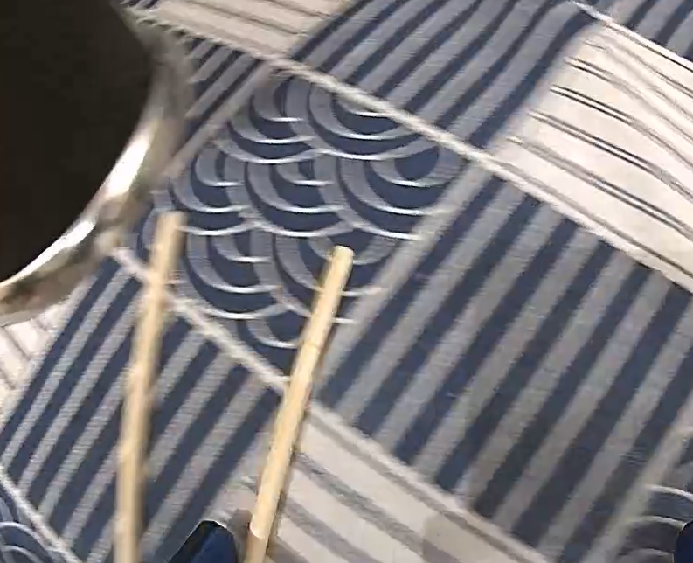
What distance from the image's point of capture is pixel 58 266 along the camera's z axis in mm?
146

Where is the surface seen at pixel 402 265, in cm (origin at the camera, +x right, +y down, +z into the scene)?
(1.3, -0.4, 12.7)

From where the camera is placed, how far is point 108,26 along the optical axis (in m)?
0.125

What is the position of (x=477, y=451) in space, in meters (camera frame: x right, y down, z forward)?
(0.028, 0.036, 0.109)

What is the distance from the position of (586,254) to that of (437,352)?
4.3 cm

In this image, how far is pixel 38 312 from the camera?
0.482 feet

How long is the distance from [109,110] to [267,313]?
76 mm

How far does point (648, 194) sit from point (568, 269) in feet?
0.105

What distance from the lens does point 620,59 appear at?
0.448 feet

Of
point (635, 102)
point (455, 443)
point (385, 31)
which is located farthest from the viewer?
point (385, 31)

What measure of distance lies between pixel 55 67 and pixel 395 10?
102 mm

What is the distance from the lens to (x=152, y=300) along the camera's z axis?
13.6 cm

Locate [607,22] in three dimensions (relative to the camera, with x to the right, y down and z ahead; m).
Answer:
(0.077, -0.087, 0.143)

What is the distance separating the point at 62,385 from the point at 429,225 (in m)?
0.109

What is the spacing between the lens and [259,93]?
155 millimetres

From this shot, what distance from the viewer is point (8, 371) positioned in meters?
0.143

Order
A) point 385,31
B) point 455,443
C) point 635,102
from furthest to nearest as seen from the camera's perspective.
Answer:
point 385,31 → point 635,102 → point 455,443

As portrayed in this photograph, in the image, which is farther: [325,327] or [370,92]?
[370,92]

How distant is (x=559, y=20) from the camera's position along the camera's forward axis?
14.5 cm

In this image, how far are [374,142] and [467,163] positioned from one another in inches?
1.00

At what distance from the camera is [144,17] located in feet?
0.607

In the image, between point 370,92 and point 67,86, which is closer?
point 67,86

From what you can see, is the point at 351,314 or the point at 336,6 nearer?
the point at 351,314
